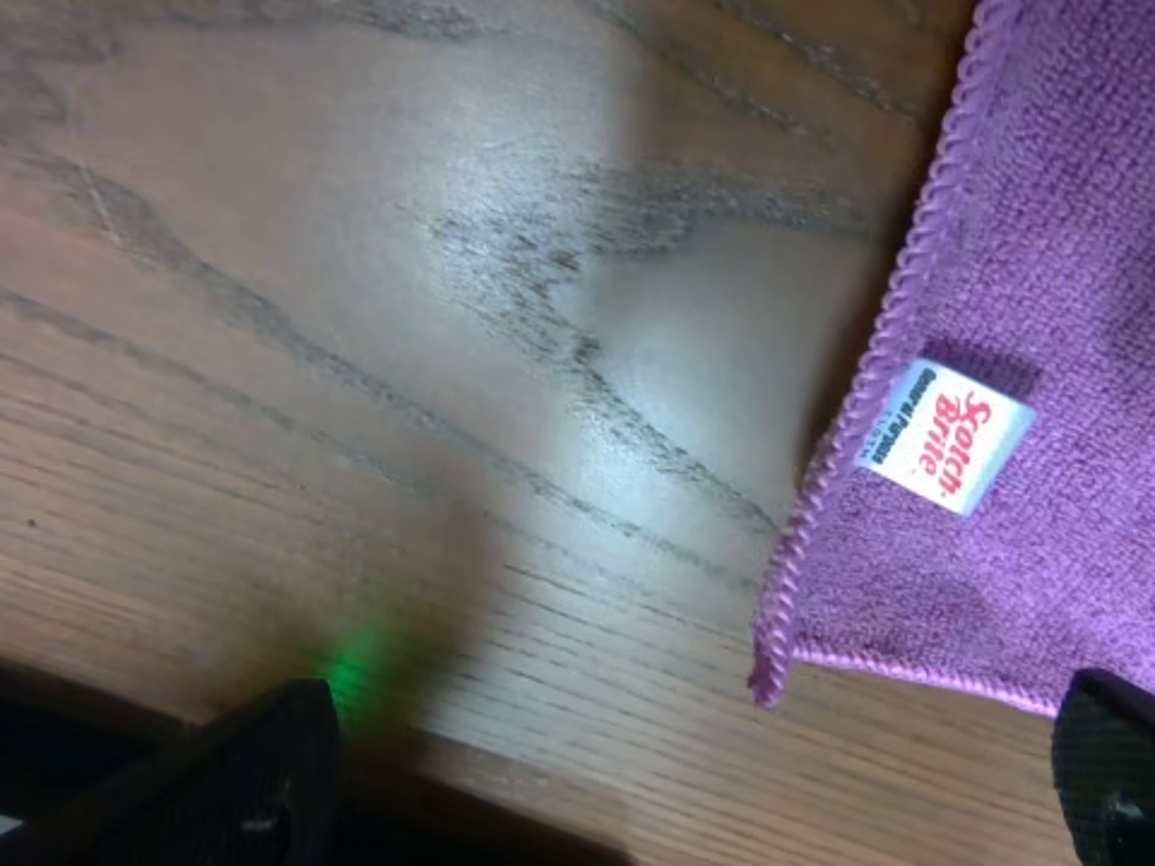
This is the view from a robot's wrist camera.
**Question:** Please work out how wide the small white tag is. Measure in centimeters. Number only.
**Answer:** 2.1

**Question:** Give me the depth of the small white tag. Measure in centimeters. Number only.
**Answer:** 12.4

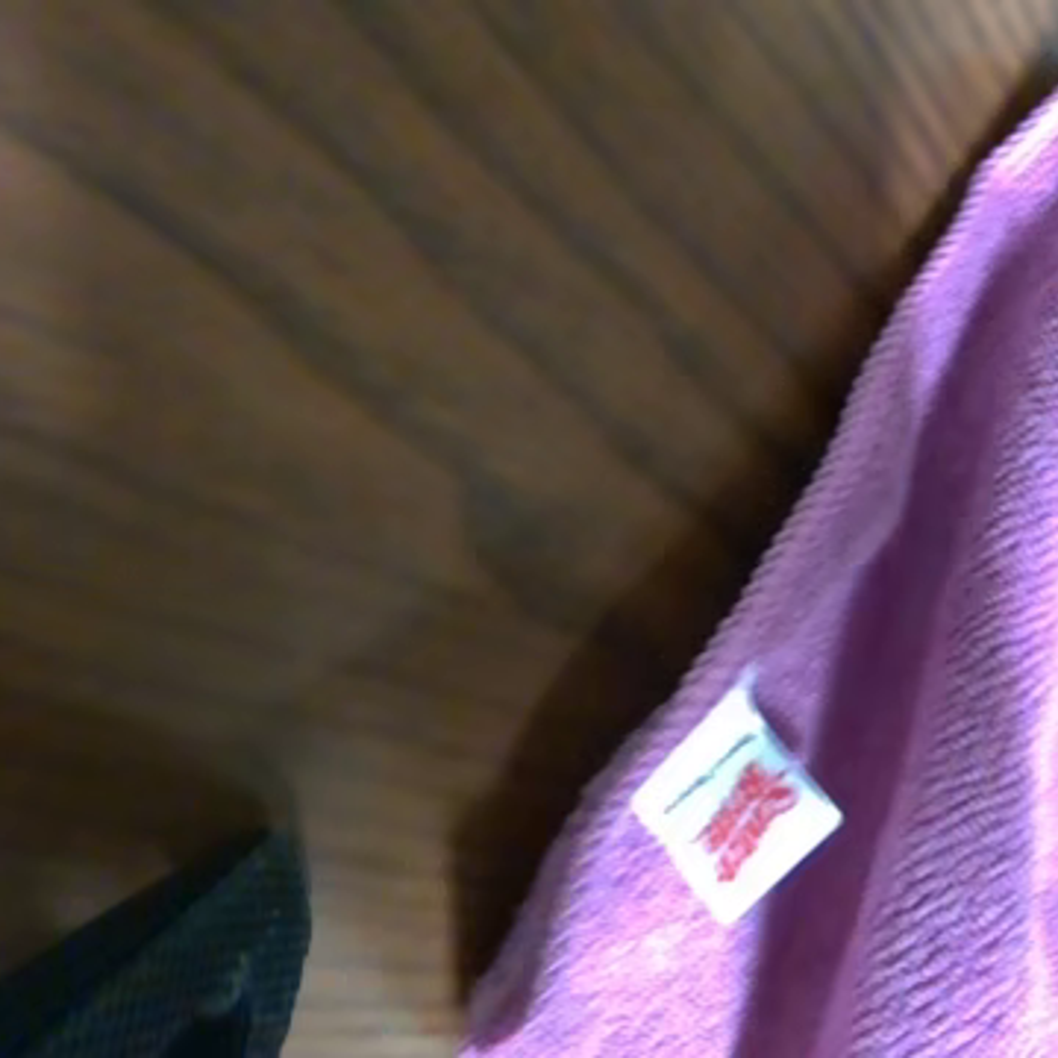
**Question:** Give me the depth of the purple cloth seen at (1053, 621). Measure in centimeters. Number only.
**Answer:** 14.0

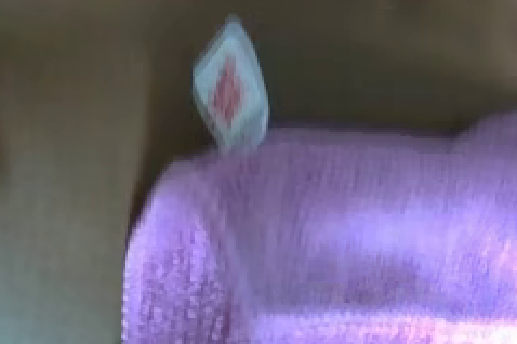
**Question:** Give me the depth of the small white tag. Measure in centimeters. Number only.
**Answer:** 15.1

